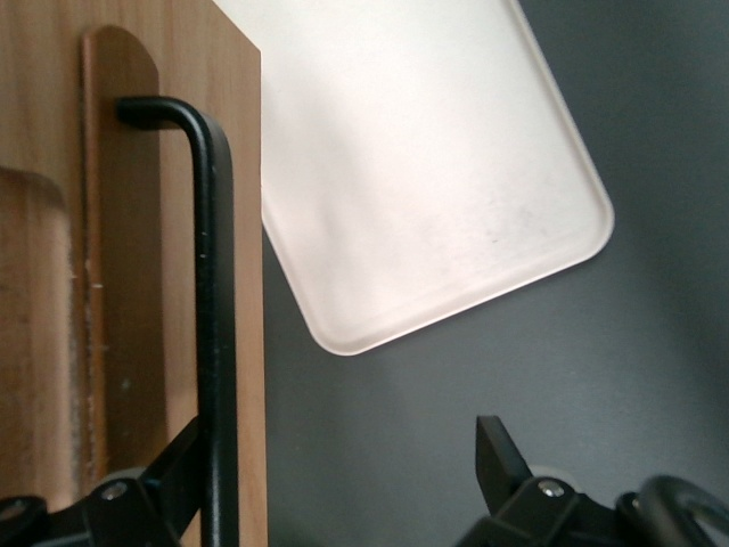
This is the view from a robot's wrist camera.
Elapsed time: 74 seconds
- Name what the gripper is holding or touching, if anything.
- Possibly touching the black handle; no clear grasp
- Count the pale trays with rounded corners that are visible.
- There is one pale tray.
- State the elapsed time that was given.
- The elapsed time is 74 seconds.
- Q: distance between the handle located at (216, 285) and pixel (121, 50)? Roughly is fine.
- 0.08 m or so.
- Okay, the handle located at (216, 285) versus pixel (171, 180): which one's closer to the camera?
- Going with the handle located at (216, 285).
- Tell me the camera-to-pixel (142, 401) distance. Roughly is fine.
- Maybe 0.14 m.
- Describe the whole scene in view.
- A wooden object with a long black bar handle stands on the left, with the gripper's dark jaws at the bottom of the view. A pale, rounded-corner tray lies on a plain dark grey surface beside it.
